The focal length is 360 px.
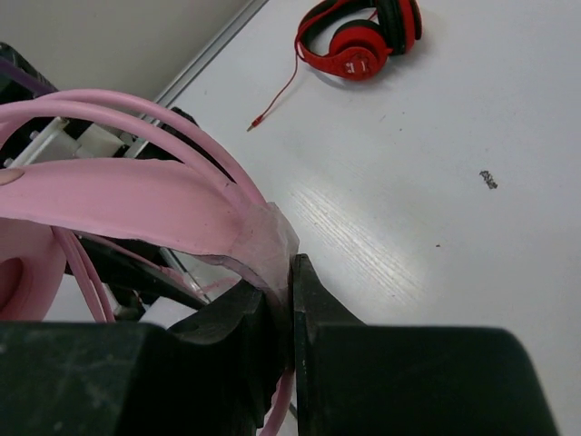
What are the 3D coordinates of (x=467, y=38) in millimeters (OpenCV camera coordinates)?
(257, -268, 534)

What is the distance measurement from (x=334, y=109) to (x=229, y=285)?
322mm

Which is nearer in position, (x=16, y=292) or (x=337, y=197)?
(x=16, y=292)

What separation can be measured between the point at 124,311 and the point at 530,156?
63.4cm

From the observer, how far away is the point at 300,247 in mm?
517

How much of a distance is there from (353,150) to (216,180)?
17.64 inches

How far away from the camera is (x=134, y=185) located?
10.8cm

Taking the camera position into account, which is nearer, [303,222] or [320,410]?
[320,410]

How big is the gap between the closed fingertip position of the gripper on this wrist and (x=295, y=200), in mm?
398

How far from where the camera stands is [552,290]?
0.398 m

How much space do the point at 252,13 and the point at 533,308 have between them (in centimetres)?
70.8

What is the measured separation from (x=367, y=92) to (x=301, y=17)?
224 millimetres

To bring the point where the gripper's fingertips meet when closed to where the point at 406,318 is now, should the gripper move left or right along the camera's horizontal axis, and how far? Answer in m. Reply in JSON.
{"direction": "right", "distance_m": 0.140}

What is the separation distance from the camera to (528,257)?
0.417 metres

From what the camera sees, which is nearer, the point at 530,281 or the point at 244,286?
the point at 244,286

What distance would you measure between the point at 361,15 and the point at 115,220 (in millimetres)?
637

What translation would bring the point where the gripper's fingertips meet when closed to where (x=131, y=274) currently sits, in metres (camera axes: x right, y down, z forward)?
(-0.120, 0.026, 0.117)

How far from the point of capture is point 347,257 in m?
0.490

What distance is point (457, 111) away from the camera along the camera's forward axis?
50.4 cm

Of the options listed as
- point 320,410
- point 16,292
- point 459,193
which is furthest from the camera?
point 459,193

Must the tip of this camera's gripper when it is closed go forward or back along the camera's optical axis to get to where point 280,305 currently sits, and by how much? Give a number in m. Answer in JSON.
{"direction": "back", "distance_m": 0.046}

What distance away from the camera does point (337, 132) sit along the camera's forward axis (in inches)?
22.03

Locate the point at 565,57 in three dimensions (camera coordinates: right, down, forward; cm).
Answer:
(36.1, -21.3, 47.7)

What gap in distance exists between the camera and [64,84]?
642mm

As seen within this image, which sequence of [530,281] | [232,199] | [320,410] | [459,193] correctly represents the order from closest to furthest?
[320,410] < [232,199] < [530,281] < [459,193]

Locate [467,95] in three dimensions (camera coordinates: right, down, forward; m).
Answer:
(0.243, -0.171, 0.506)

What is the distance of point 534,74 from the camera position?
0.484m
